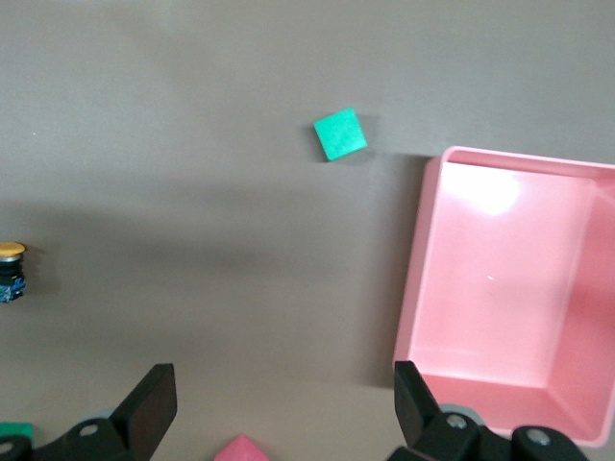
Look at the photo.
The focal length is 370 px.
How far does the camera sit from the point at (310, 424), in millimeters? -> 554
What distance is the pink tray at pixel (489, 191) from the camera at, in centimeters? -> 48
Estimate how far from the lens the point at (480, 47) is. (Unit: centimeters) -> 45
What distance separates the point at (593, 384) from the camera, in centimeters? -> 45
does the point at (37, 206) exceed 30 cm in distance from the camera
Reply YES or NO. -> YES
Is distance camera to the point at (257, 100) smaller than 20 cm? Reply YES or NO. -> NO
